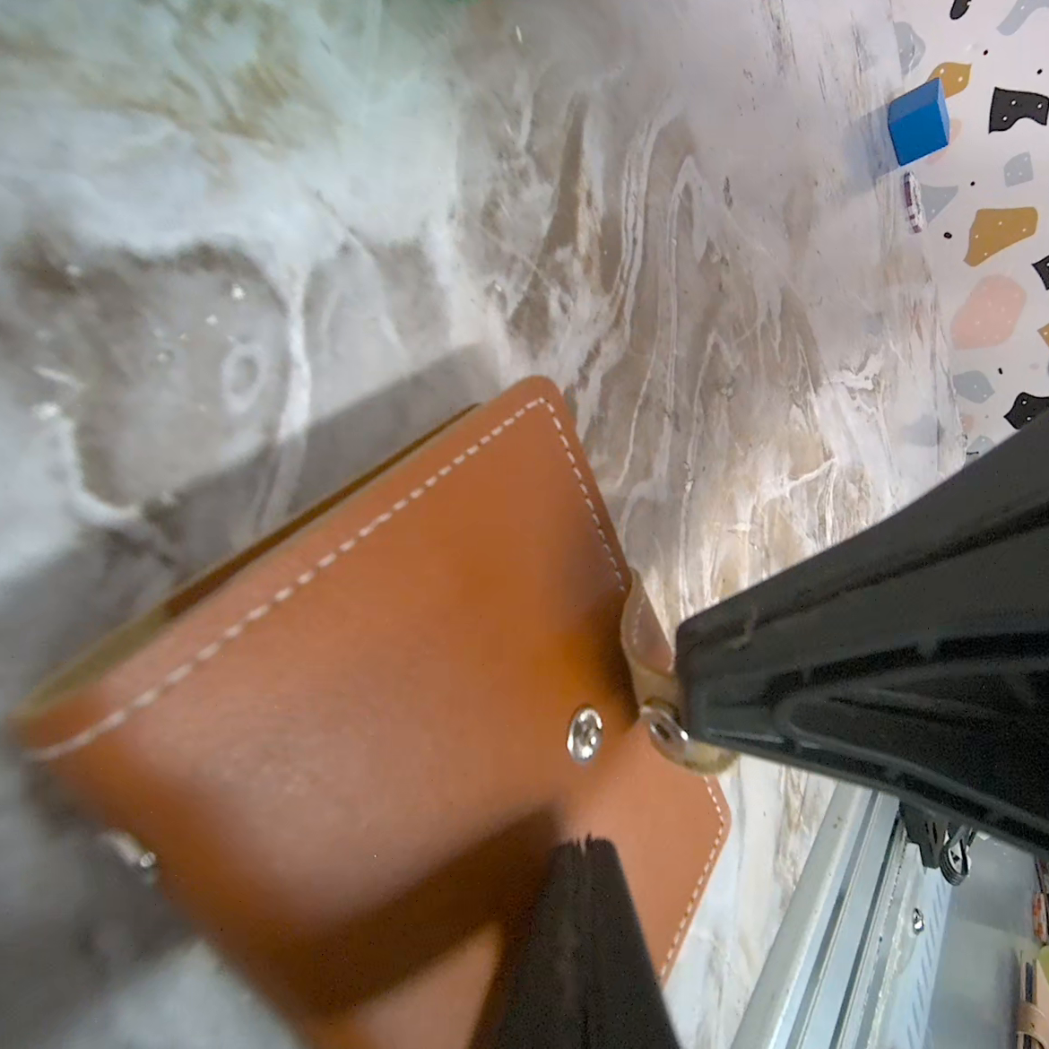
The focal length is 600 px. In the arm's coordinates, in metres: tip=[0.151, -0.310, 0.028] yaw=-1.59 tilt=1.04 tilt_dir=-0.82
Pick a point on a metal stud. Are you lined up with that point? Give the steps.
Metal stud: at (585, 734)
Where the gripper would land, going straight down: (508, 851)
Error right in the image ≈ 0.002 m
Error up in the image ≈ 0.019 m
Image right, in the arm's axes = (cos(yaw), sin(yaw)) = (cos(-1.59), sin(-1.59)) = (-0.019, -1.000)
Image up, in the arm's axes = (-sin(yaw), cos(yaw)) = (1.000, -0.019)
Move = error right × image right + error up × image up = 0.002 × (-0.019, -1.000) + 0.019 × (1.000, -0.019) = (0.019, -0.002) m
Target = tip + move = (0.151, -0.310) + (0.019, -0.002) = (0.170, -0.312) m
Distance to move = √(0.019² + (-0.002)²) = 0.019 m
Lined up (within 0.02 m)? 0.019 < 0.02, so yes
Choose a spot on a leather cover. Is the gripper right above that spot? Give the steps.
Leather cover: at (385, 682)
Where the gripper would land, going straight down: (508, 851)
Error right in the image ≈ -0.036 m
Error up in the image ≈ 0.028 m
Image right, in the arm's axes = (cos(yaw), sin(yaw)) = (cos(-1.59), sin(-1.59)) = (-0.019, -1.000)
Image up, in the arm's axes = (-sin(yaw), cos(yaw)) = (1.000, -0.019)
Move = error right × image right + error up × image up = -0.036 × (-0.019, -1.000) + 0.028 × (1.000, -0.019) = (0.029, 0.035) m
Target = tip + move = (0.151, -0.310) + (0.029, 0.035) = (0.180, -0.275) m
Distance to move = √(0.029² + 0.035²) = 0.045 m
Lined up (within 0.02 m)? 0.045 ≥ 0.02, so no
